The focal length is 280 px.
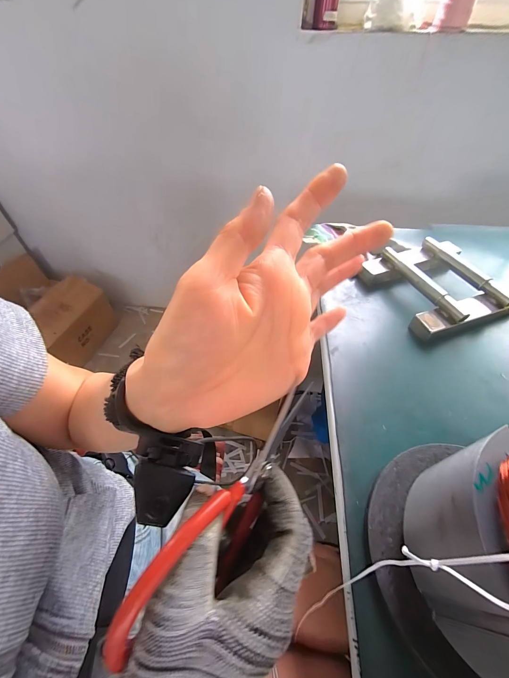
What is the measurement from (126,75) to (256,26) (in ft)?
1.459

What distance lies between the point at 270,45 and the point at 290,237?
92.0 centimetres

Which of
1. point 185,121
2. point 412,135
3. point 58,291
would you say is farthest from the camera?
point 58,291

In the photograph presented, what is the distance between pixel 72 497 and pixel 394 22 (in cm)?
114.6

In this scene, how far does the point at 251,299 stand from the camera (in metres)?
0.133

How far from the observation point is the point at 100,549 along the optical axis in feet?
0.793

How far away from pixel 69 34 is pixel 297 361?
122.9 cm

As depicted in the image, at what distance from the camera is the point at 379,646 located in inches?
8.50

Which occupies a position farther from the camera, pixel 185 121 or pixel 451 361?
pixel 185 121

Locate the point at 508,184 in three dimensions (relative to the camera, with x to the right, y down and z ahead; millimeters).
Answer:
(741, -449, 820)

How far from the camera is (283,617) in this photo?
12.8 centimetres

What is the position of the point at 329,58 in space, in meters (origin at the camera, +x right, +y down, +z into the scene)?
(0.195, -0.737, 0.743)

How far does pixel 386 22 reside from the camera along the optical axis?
27.37 inches

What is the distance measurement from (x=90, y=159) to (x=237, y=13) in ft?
2.661

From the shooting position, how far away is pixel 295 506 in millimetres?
161

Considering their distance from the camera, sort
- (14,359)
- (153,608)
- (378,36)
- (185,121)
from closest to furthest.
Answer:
(153,608) → (14,359) → (378,36) → (185,121)

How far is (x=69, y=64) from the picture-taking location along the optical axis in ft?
2.937

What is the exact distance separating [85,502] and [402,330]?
46.0 cm

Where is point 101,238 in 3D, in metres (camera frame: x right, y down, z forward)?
(-0.743, -0.481, 1.340)

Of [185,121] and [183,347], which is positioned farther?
[185,121]

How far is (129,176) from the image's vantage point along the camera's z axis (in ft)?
3.906

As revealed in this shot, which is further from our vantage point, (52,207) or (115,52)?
(52,207)

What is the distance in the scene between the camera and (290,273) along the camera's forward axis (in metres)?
0.144
